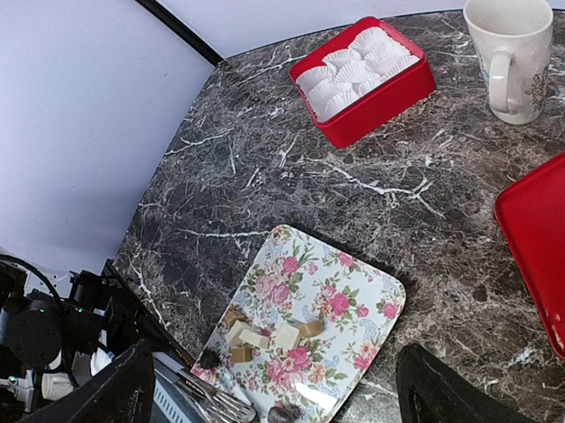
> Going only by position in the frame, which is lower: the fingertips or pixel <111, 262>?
The fingertips are lower in the frame.
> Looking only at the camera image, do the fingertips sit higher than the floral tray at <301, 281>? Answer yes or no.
No.
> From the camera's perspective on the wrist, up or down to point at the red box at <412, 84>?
In the picture, up.
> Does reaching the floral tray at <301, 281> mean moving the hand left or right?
It's right for the floral tray.
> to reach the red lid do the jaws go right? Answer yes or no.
Yes.
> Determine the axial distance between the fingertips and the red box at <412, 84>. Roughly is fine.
32 cm more.
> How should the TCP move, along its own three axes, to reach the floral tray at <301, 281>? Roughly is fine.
It's 3 cm to the right, 15 cm down and 24 cm forward in the gripper's frame.
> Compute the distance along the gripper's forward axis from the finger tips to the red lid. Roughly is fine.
Around 15 cm to go.
